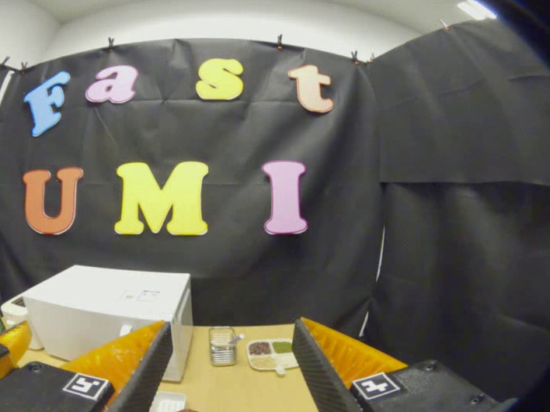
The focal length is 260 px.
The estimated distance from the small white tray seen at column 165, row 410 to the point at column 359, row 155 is 115.3 cm.
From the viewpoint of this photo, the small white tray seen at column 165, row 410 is 30.1 cm away.
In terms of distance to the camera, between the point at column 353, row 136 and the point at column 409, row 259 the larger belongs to the point at column 353, row 136.
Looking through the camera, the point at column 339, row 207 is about 98.6 cm away.
